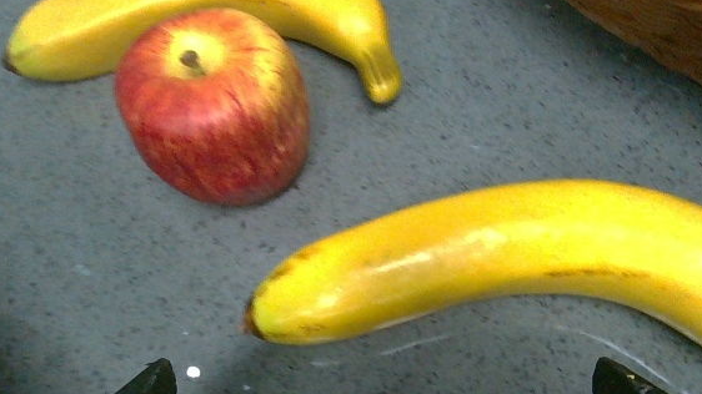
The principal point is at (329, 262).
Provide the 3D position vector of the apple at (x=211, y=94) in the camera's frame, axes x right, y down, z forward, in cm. [-3.9, -5.6, 16.5]
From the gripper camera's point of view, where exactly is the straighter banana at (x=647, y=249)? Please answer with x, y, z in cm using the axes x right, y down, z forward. [10.3, -0.4, 16.0]
